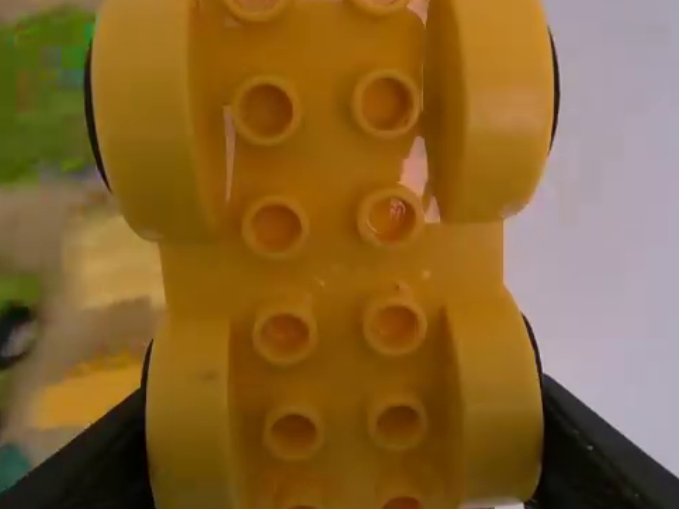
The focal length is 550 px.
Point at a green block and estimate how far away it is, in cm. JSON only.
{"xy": [23, 92], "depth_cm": 22.1}
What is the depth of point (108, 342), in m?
0.260
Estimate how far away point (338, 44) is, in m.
0.074
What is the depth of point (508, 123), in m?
0.068
